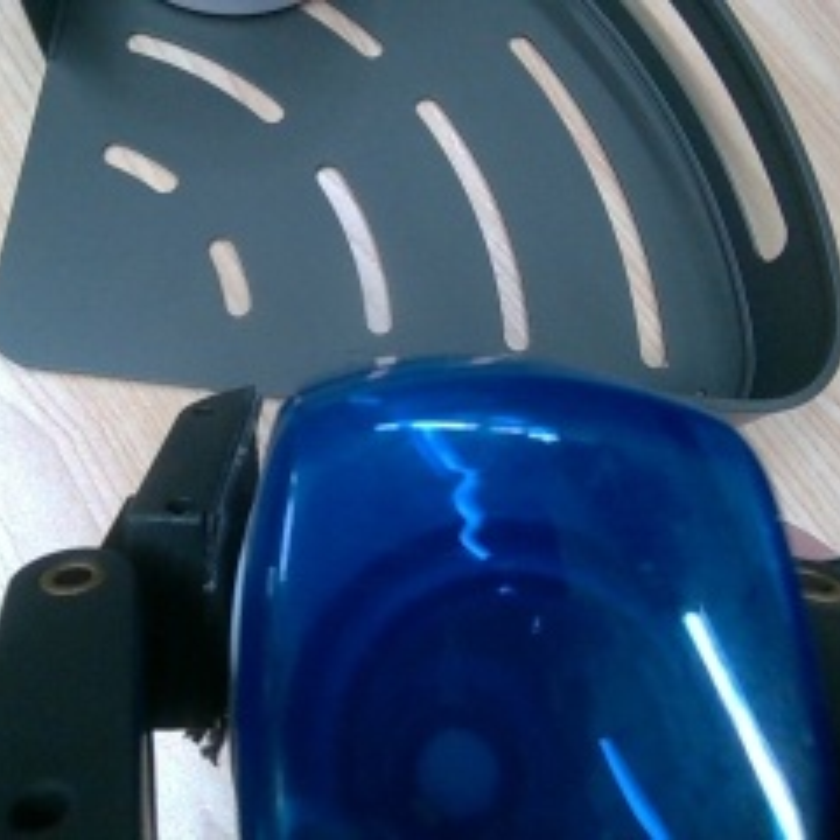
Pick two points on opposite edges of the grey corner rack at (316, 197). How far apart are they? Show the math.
True span ≈ 22.1 cm
Opposite edges: (23, 179), (824, 210)
Span in pixels = √((824 − 23)² + (210 − 179)²) = 802 px
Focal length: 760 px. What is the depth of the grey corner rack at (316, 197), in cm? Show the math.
Distance from the camera = focal length × true span / span in pixels = 760 × 22.1 / 802 = 20.9 cm
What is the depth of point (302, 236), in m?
0.227
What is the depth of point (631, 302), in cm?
22.7
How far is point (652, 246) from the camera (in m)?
0.232
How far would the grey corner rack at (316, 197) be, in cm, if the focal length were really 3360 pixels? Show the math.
Distance from the camera = focal length × true span / span in pixels = 3360 × 22.1 / 802 = 92.6 cm
